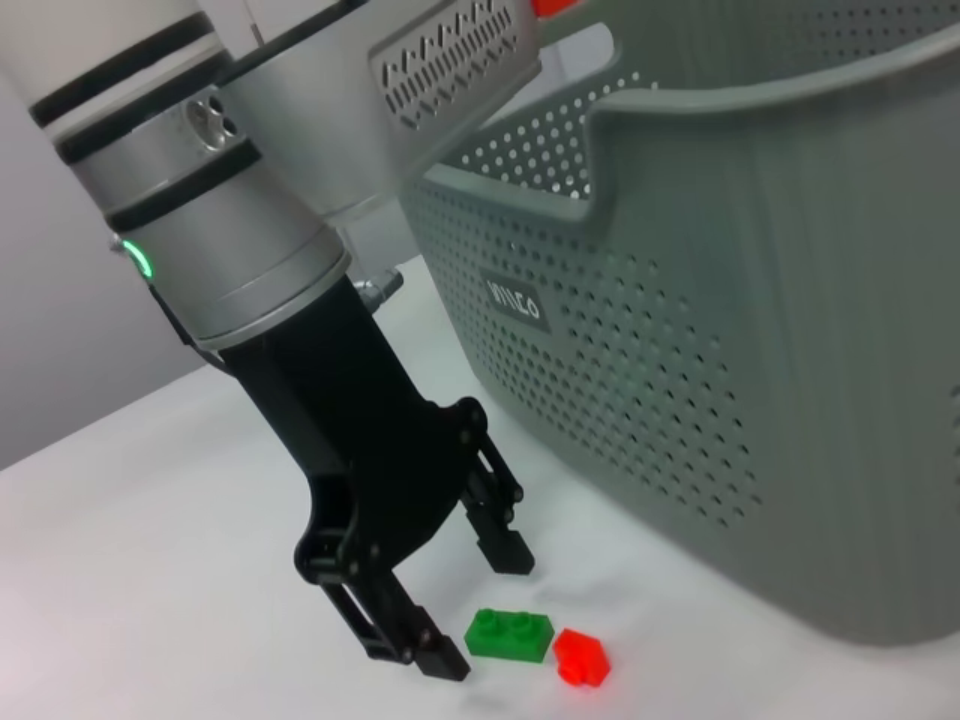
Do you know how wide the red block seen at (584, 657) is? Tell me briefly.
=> Something like 1.9 centimetres.
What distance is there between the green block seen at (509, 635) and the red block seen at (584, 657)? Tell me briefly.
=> Looks like 3.6 centimetres.
